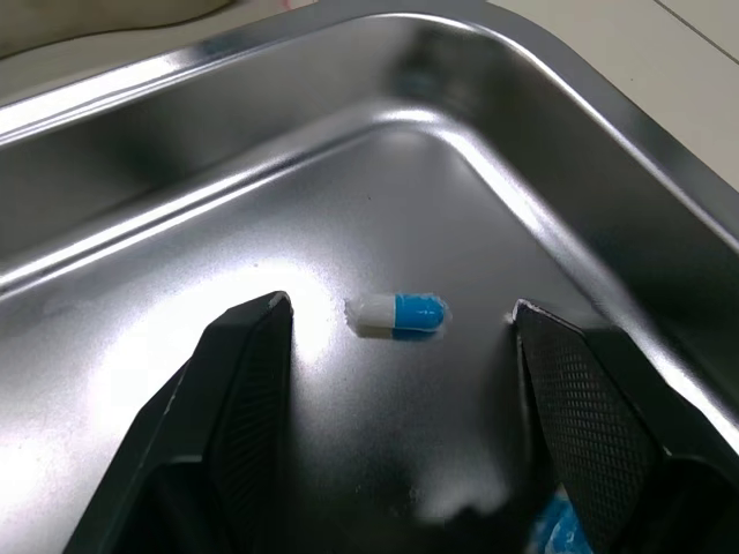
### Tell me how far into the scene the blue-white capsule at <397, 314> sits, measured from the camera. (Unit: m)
0.101

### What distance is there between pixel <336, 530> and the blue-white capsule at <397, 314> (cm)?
4.5

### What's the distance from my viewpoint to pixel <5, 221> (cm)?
10.1

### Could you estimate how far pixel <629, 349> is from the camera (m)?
0.072

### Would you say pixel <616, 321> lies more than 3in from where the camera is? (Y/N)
Y

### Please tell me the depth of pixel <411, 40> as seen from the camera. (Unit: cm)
11.8

